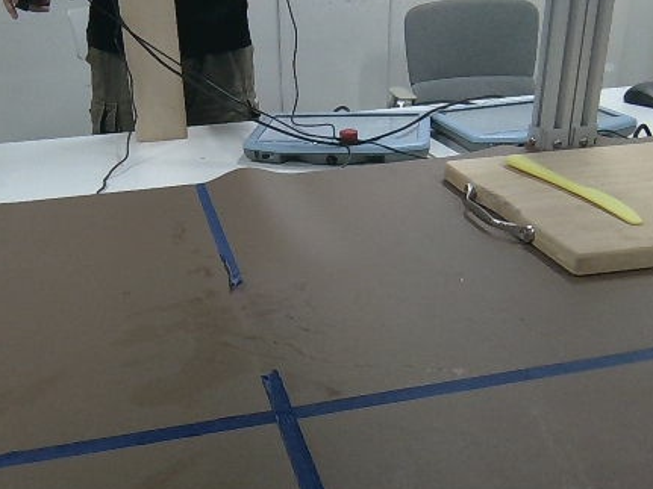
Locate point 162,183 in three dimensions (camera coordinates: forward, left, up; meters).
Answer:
(1.048, 0.246, 0.091)

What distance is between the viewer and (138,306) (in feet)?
1.547

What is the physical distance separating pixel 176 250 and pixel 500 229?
0.863 ft

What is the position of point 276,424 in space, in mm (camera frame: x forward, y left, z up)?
(353, 25, -91)

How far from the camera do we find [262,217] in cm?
62.2

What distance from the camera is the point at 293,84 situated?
8.711ft

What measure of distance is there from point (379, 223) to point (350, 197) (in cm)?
7.1

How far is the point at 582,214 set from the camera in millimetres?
566

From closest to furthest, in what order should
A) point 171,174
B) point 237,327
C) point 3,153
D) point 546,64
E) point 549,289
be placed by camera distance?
point 237,327
point 549,289
point 546,64
point 171,174
point 3,153

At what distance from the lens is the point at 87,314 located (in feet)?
1.512

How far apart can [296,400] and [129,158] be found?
0.897 metres

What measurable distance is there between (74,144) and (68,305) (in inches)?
34.49

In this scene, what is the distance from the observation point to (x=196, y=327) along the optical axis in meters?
0.445

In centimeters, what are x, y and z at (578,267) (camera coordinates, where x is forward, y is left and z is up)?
(49.9, -17.3, -1.6)

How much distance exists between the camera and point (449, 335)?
1.420 feet

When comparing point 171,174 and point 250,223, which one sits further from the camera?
point 171,174

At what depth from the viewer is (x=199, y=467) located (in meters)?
0.322

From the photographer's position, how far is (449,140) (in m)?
1.230

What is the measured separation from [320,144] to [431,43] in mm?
1369

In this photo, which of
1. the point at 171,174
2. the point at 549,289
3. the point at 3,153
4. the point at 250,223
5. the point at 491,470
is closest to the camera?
the point at 491,470

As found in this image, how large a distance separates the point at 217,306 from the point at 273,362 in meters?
0.083

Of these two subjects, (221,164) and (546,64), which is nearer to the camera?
(546,64)

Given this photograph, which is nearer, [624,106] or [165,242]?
[165,242]
